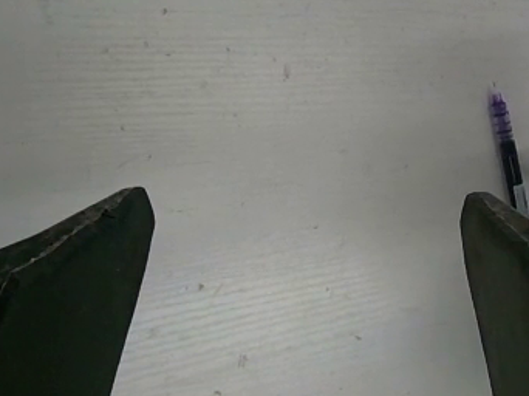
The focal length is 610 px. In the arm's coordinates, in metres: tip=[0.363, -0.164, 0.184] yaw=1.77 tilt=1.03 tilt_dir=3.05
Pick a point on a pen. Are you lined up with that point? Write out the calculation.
Pen: pixel (497, 105)
Where the gripper would land if lowered straight down: (172, 193)
Offset right in the picture ~ 0.195 m
Offset up in the picture ~ 0.052 m
Picture right, in the arm's axes = (cos(yaw), sin(yaw)) = (cos(1.77), sin(1.77)) = (-0.198, 0.980)
Picture up, in the arm's axes = (-sin(yaw), cos(yaw)) = (-0.980, -0.198)
Move = offset right * picture right + offset up * picture up = 0.195 * (-0.198, 0.980) + 0.052 * (-0.980, -0.198) = (-0.090, 0.181) m
Goal = tip + move = (0.363, -0.164) + (-0.090, 0.181) = (0.273, 0.017) m
Length of the move = sqrt((-0.090)**2 + 0.181**2) = 0.202 m
Lined up (within 0.02 m)? 0.202 >= 0.02, so no
